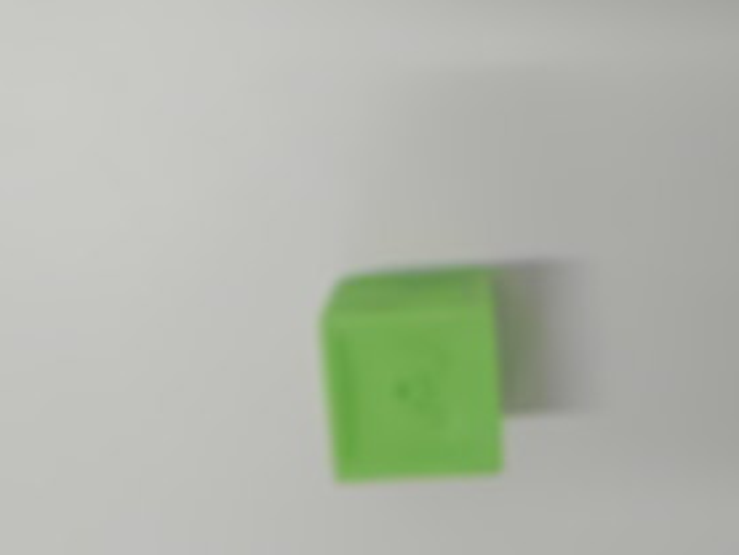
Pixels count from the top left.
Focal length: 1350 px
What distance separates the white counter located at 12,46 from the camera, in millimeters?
Around 458 mm.
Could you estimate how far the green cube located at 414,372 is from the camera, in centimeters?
Around 42.1 cm.
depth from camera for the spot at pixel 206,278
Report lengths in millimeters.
Around 470 mm.
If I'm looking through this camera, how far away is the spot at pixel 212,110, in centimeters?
Around 45.7 cm.
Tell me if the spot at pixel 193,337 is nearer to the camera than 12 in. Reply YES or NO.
NO.
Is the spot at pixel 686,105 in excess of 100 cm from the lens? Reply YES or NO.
NO.
